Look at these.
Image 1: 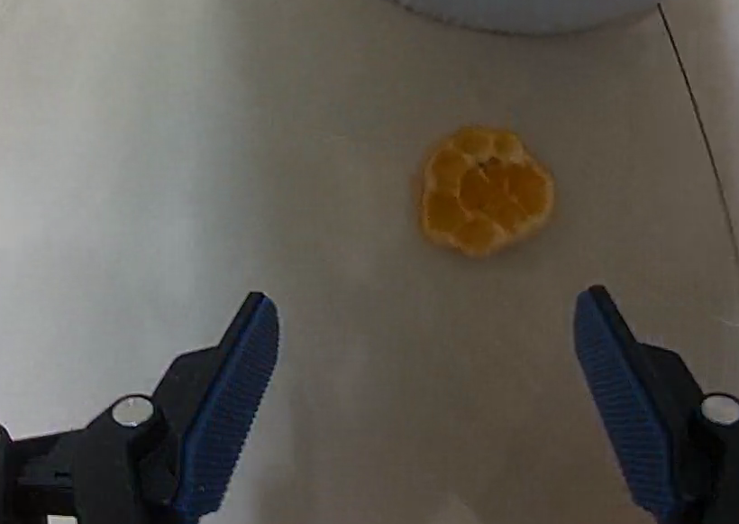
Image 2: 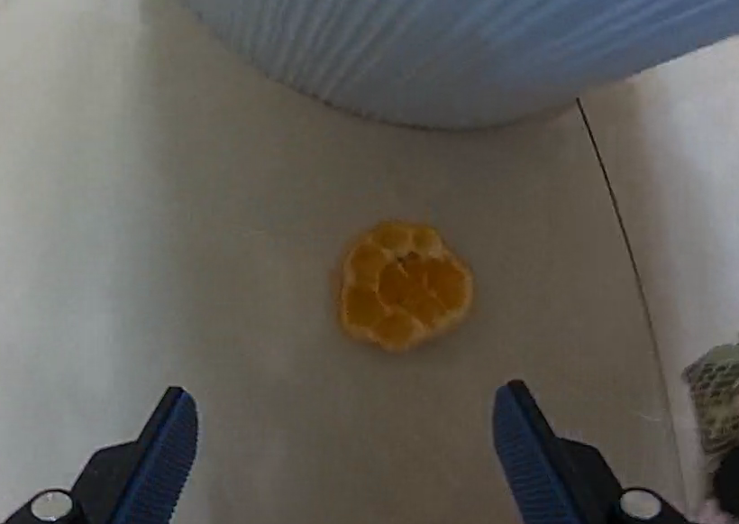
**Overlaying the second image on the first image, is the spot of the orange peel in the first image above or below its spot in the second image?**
Above

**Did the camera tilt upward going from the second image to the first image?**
No

